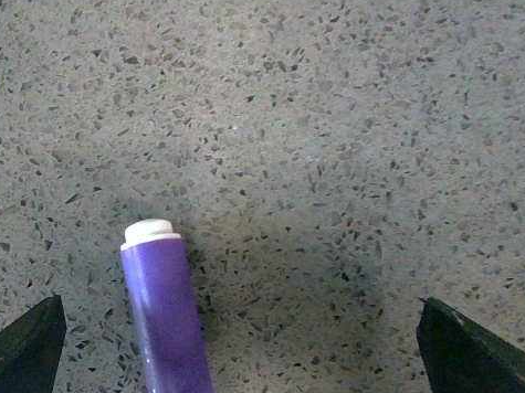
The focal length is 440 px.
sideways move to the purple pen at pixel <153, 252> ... left: 0.019 m
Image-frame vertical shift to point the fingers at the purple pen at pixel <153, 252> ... up
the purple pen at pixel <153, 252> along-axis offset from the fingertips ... 0.008 m
